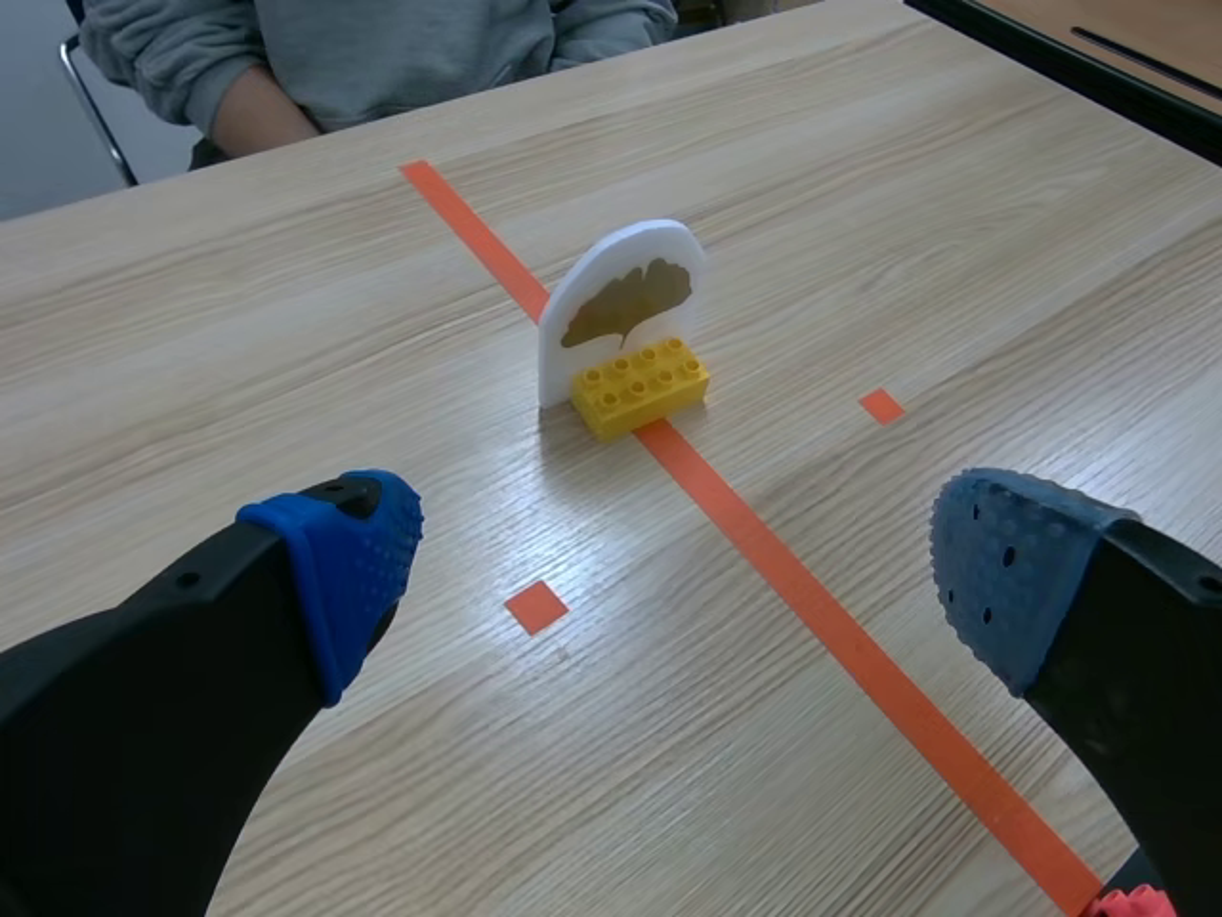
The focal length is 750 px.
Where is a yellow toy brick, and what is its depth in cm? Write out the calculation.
Position in the image: (625, 392)
Endpoints: (581, 412), (700, 361)
Size in the image = √((700 − 581)² + (412 − 361)²) = 129 px
Actual size ≈ 6.8 cm
Depth = focal length × actual size / size in the image = 750 × 6.8 / 129 = 39.5 cm
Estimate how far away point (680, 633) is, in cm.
31.9
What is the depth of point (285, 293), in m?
0.427
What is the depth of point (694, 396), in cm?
39.3
